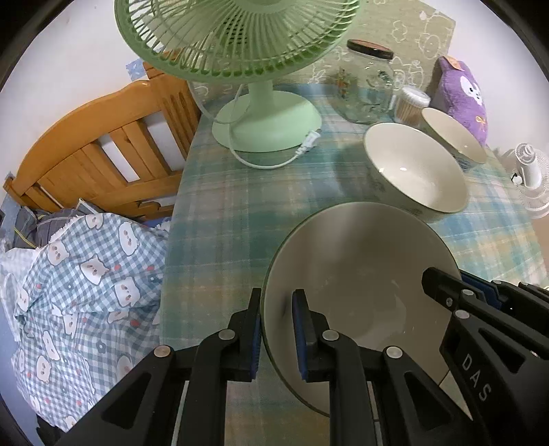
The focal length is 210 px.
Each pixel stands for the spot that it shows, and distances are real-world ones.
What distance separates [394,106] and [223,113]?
305 mm

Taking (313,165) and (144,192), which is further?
(144,192)

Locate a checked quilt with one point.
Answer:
(86, 292)

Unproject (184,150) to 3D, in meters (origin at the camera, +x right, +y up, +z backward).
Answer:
(-0.215, 0.207, -0.423)

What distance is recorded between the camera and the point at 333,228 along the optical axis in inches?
5.12

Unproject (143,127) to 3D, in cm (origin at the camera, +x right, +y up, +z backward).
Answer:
(-30.3, 25.4, -35.8)

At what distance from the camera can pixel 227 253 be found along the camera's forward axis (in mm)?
203

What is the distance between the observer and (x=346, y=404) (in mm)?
44

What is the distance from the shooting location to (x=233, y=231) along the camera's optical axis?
213mm

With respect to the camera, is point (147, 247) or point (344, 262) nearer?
point (344, 262)

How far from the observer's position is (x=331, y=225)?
0.129m

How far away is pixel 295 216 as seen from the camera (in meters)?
0.218

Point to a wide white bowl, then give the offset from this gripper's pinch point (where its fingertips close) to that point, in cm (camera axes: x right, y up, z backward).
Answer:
(360, 268), offset (6.1, 1.4, -1.4)

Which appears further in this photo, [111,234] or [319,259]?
[111,234]

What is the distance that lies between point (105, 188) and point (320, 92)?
2.134ft

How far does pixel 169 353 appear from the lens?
0.063 meters

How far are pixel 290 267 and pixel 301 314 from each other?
0.032m

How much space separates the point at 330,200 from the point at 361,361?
0.608ft

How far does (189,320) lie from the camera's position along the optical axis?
0.571ft
